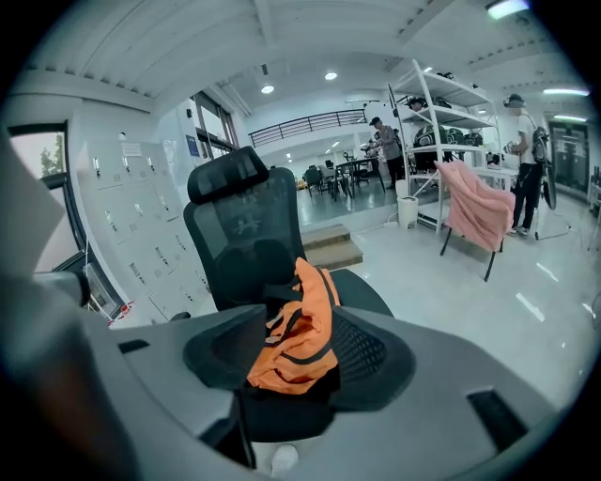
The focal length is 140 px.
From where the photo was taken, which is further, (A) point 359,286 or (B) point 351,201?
(B) point 351,201

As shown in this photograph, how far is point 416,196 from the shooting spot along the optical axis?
1.594 meters

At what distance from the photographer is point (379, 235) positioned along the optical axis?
1693mm

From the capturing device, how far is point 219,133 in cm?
366.2

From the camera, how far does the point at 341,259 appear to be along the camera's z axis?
52.29 inches

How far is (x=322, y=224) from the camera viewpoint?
1.887 m

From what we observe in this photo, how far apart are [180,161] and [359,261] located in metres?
3.001

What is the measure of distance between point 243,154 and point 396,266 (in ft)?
4.626

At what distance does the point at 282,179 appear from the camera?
0.548 m

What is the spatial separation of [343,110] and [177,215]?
19.446 feet

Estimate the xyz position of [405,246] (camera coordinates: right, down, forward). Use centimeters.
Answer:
(116.2, 8.1, 133.9)

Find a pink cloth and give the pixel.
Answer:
(475, 211)

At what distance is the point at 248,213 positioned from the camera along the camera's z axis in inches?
21.80

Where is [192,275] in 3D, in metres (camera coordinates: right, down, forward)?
(-1.186, 0.408, 1.349)

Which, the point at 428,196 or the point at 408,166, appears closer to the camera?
the point at 408,166

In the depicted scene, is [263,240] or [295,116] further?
[295,116]

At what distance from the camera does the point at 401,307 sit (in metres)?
0.788

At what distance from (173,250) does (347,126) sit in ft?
19.444

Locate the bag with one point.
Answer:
[299,339]
